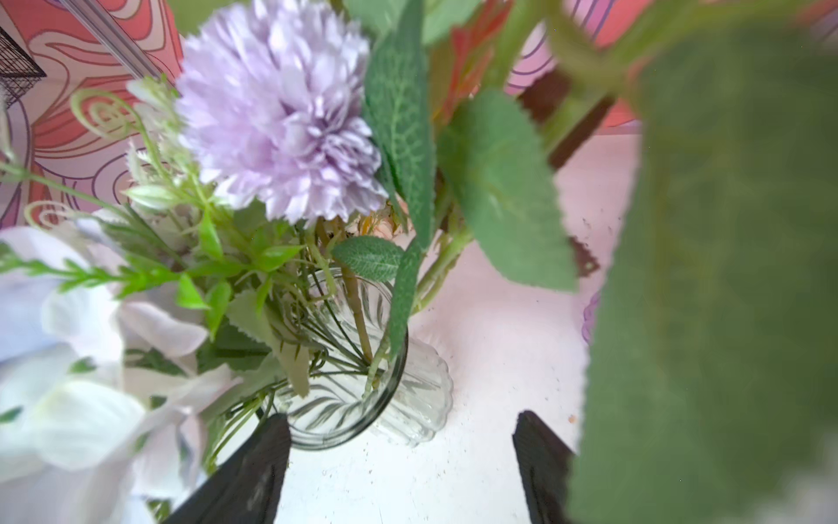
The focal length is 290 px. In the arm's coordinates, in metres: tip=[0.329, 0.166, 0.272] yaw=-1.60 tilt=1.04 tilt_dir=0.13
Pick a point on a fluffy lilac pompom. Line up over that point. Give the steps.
Fluffy lilac pompom: pixel (277, 133)
Spot straight below the gripper: (463, 445)
Error right in the image ~ -0.011 m
Error up in the image ~ 0.053 m
Image right, in the arm's axes = (cos(yaw), sin(yaw)) = (cos(-1.60), sin(-1.60)) = (-0.029, -1.000)
Image up, in the arm's axes = (-sin(yaw), cos(yaw)) = (1.000, -0.029)
Move = error right * image right + error up * image up = -0.011 * (-0.029, -1.000) + 0.053 * (1.000, -0.029) = (0.053, 0.009) m
Goal = tip + move = (0.329, 0.166) + (0.053, 0.009) = (0.382, 0.175) m
Length of the move = sqrt(0.053**2 + 0.009**2) = 0.054 m
Already lined up (within 0.02 m)? 0.054 >= 0.02, so no
